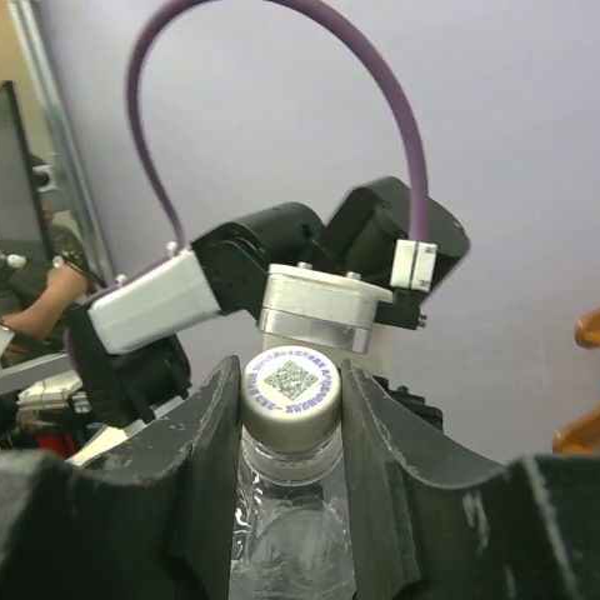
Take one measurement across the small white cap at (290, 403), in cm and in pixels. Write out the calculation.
Actual size ≈ 2.9 cm
Endpoints: (290, 345), (290, 451)
Apparent size = 451 - 345 = 106 px
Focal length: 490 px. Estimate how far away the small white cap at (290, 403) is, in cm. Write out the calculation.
Depth = focal length * actual size / apparent size = 490 * 2.9 / 106 = 13.4 cm
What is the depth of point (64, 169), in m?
0.709
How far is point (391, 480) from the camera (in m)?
0.071
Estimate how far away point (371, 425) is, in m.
0.093
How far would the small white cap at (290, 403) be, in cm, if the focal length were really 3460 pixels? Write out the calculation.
Depth = focal length * actual size / apparent size = 3460 * 2.9 / 106 = 94.7 cm
